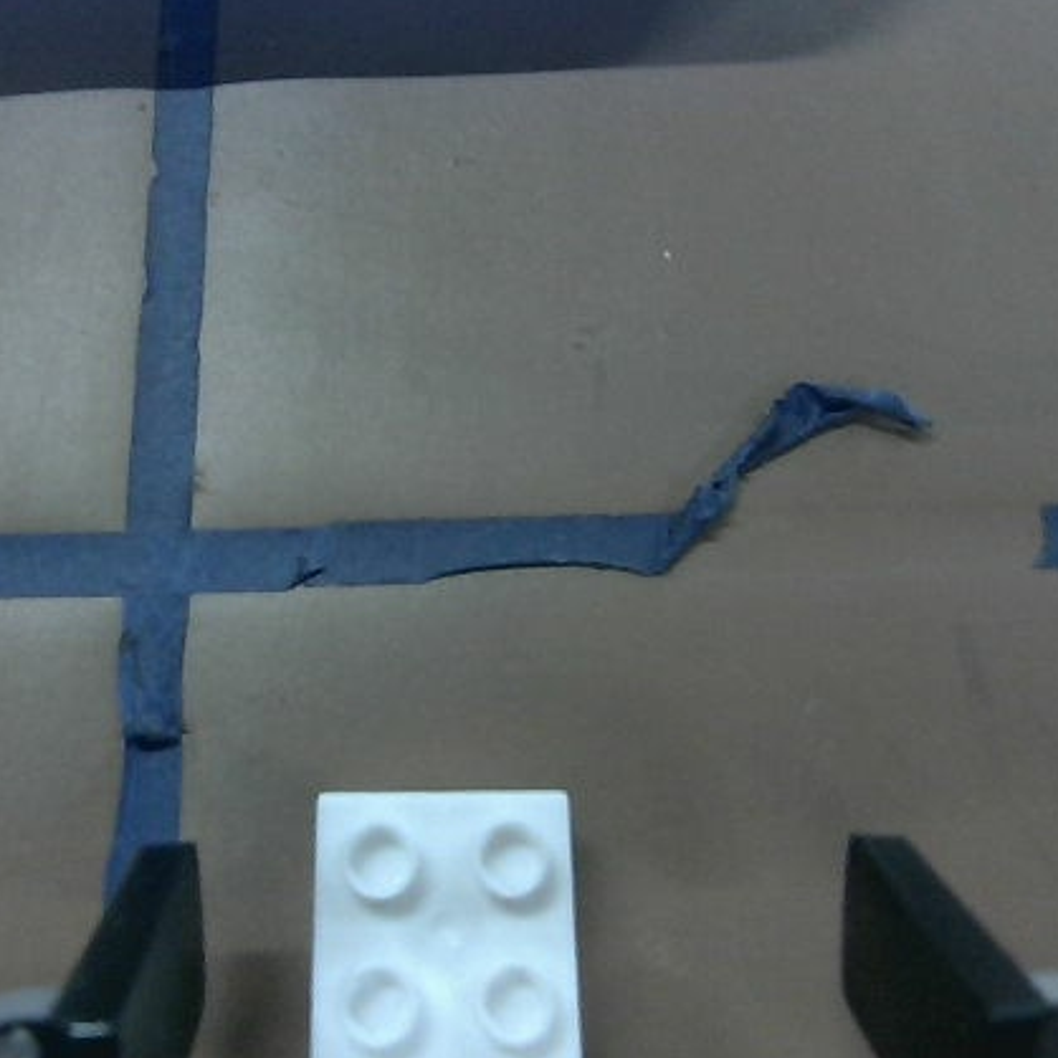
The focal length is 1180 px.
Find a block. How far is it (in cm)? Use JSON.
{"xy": [444, 935], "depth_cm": 14.7}
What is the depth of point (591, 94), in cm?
21.0
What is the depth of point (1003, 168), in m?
0.204
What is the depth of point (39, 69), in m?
0.211
